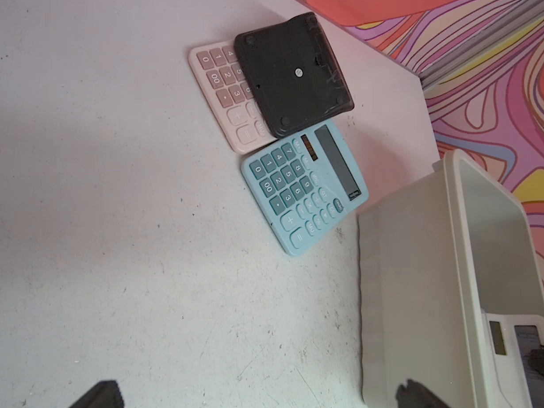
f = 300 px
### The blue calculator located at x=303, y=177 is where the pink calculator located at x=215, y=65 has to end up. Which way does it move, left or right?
Right

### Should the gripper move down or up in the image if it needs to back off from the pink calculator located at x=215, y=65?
Down

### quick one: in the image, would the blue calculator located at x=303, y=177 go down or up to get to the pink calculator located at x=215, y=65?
Up

